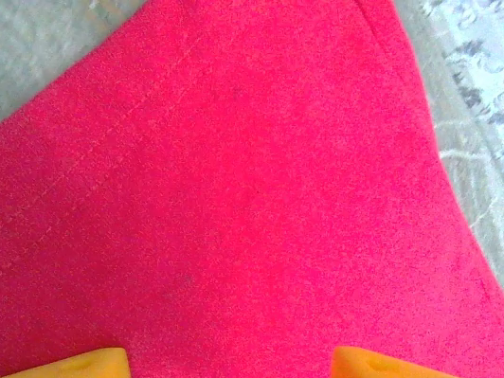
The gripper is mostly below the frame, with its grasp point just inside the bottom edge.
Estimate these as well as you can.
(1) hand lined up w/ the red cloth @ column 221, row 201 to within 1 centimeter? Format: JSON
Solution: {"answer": false}
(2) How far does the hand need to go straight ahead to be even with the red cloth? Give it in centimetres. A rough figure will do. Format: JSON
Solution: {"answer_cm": 3}
